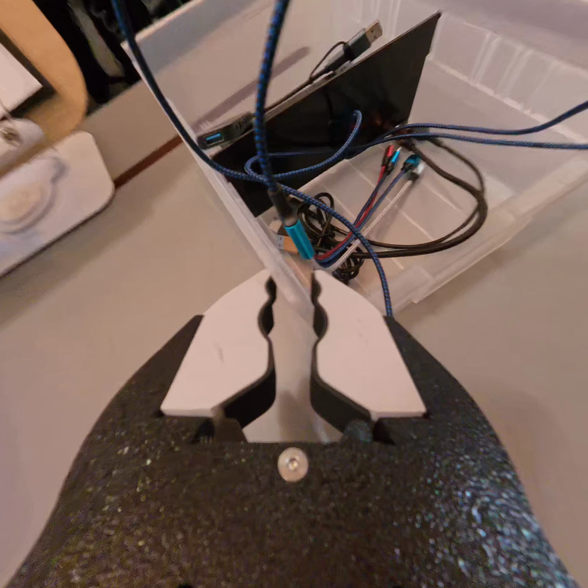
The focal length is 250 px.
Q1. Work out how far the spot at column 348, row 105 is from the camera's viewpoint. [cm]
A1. 19.7cm.

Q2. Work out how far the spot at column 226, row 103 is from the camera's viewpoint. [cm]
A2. 29.4cm.

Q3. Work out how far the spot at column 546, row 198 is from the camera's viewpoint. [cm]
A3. 14.6cm.

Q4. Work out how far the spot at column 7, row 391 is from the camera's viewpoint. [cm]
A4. 24.0cm.

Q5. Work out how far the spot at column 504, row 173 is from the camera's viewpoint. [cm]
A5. 20.5cm.

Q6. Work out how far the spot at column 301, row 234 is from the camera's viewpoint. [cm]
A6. 12.3cm.

